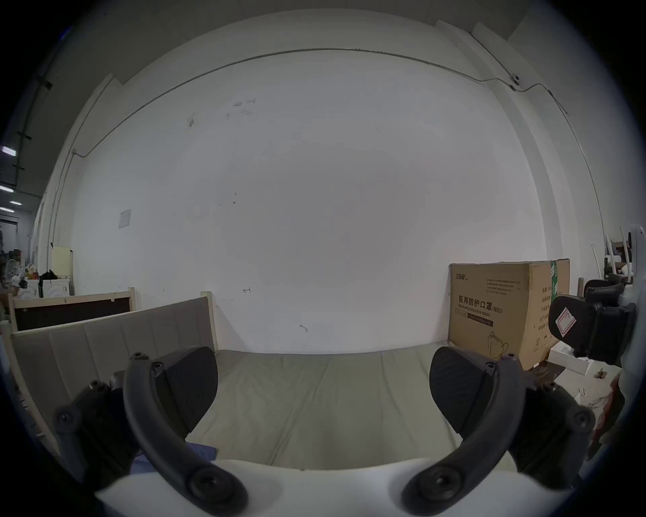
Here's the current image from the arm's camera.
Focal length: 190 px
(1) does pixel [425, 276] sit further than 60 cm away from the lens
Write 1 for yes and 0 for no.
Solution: 1
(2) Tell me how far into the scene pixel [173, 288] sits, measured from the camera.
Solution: 107.2 cm
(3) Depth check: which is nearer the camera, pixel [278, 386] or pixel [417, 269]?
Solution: pixel [278, 386]
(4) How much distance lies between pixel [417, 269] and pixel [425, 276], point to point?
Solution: 7.6 cm
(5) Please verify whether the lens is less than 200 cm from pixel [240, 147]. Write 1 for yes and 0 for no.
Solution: 1
